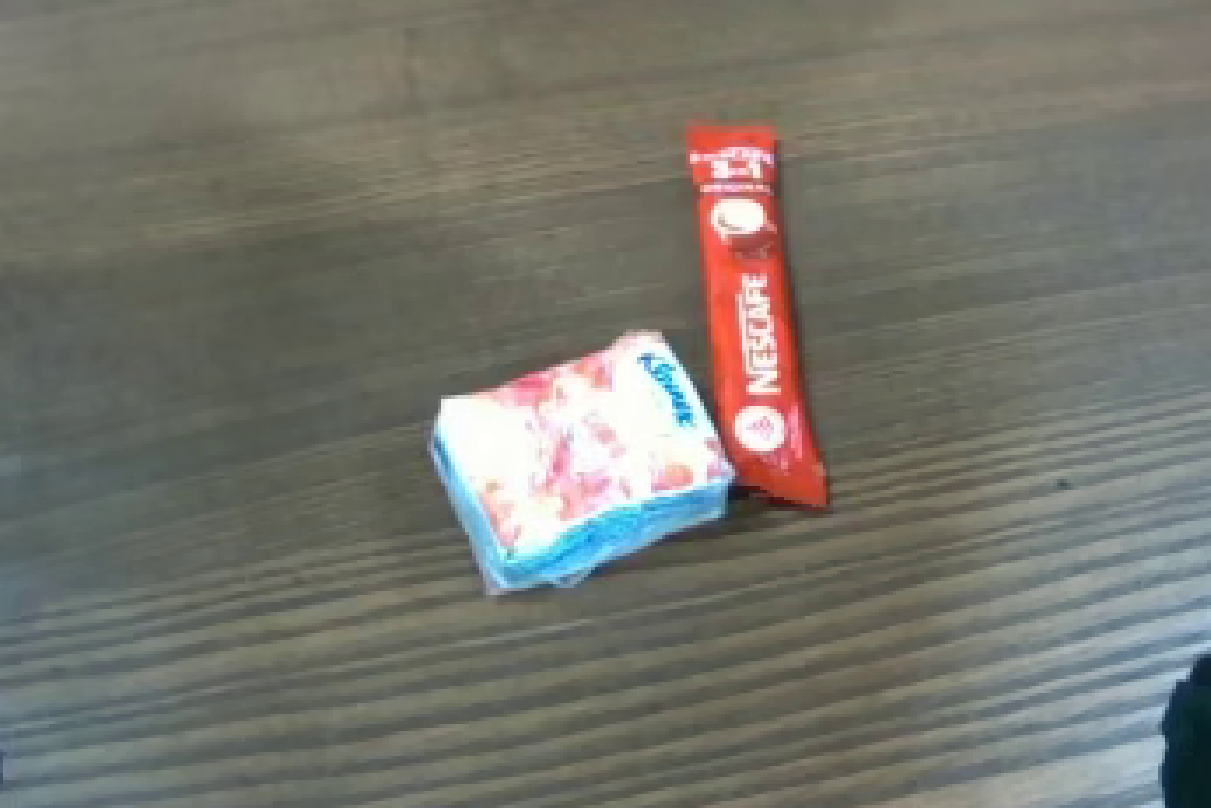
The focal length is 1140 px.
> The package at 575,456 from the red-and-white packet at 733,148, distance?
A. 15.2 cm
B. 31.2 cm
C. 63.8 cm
A
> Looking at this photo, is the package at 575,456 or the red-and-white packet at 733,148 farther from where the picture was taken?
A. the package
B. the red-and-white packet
B
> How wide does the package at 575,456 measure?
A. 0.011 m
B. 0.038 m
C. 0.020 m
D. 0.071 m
D
